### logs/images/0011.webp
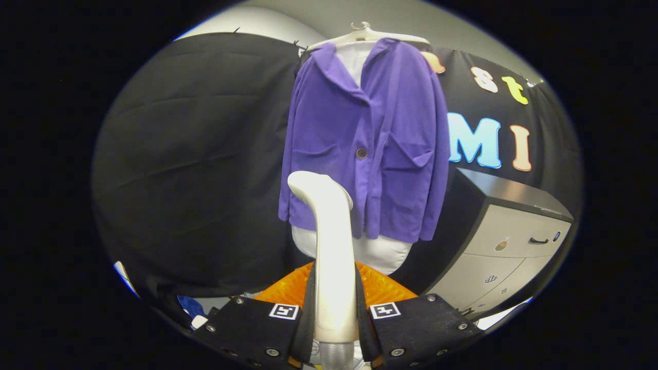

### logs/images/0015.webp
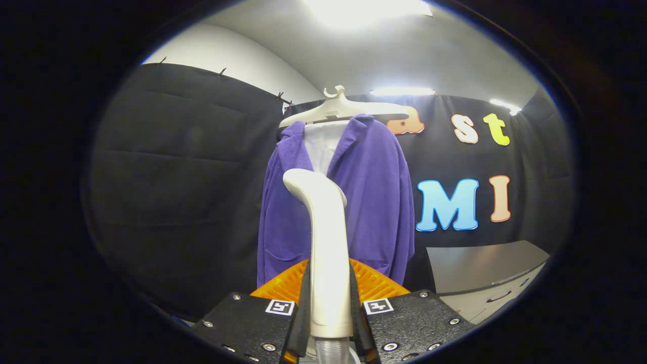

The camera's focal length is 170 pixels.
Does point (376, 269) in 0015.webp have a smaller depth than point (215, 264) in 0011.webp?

Yes.

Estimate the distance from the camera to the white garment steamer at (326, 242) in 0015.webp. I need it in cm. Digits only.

12.4

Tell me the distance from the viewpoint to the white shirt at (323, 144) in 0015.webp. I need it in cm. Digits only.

38.7

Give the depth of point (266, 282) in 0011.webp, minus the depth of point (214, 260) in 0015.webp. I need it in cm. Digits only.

38.5

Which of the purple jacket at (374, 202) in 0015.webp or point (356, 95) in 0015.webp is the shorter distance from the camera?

purple jacket at (374, 202) in 0015.webp

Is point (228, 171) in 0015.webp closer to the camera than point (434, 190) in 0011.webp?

No.

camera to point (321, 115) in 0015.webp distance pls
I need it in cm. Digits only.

41.2

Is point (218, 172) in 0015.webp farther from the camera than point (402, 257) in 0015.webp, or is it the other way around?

point (218, 172) in 0015.webp

